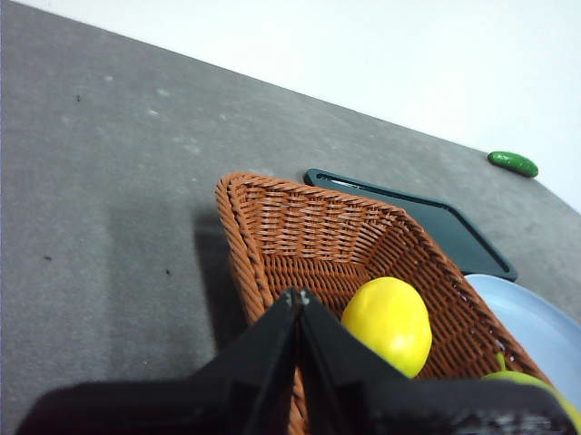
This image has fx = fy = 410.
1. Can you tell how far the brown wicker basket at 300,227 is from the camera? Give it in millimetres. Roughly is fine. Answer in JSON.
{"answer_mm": 347}
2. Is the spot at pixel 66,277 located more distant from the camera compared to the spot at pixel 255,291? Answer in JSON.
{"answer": true}
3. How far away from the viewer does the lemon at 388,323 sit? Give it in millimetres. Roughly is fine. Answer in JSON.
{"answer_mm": 239}
